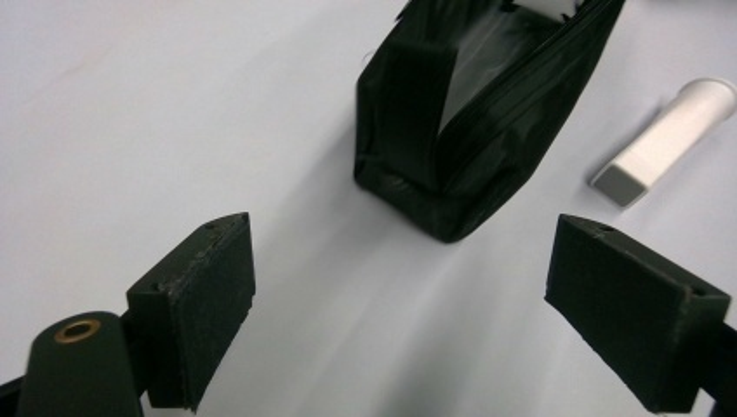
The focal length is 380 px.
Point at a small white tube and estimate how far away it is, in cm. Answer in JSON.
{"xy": [703, 106], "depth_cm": 18.2}
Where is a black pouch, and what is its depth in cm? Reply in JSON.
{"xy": [475, 79], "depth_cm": 22.0}
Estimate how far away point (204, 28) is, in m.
0.235
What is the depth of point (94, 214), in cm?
16.1
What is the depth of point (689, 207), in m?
0.178
